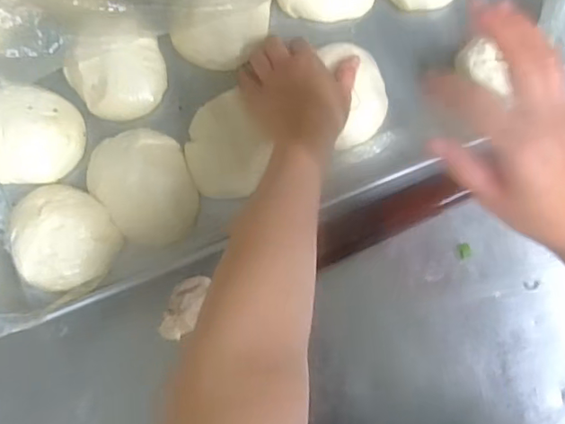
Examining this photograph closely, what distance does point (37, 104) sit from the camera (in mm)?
559

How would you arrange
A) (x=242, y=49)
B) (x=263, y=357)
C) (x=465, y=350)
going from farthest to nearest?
(x=242, y=49)
(x=465, y=350)
(x=263, y=357)

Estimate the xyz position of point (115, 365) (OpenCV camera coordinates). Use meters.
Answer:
(-0.157, 0.149, 0.541)

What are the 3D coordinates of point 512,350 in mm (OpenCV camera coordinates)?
(232, 140, 515)

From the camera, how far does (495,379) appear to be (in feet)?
1.68

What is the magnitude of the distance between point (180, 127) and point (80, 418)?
293 mm

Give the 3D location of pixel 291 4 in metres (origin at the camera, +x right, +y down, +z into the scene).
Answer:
(0.013, -0.215, 0.591)

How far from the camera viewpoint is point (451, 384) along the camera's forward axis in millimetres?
514

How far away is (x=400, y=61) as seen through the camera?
1.925ft

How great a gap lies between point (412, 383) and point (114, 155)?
360 mm

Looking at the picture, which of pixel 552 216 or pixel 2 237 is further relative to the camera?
pixel 2 237

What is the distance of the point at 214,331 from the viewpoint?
0.31m

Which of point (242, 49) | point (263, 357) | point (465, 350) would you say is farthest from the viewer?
point (242, 49)

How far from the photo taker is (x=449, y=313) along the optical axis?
530 mm

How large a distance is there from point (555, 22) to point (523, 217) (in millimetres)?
278

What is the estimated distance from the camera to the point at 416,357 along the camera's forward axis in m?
0.52

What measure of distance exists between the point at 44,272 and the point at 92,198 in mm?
78

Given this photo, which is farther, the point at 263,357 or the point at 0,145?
the point at 0,145

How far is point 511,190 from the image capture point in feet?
1.10

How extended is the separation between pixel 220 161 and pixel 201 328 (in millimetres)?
260

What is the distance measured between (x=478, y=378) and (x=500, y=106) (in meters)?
0.30

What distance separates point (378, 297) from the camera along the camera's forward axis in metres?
0.54

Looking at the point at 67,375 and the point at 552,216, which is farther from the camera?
the point at 67,375
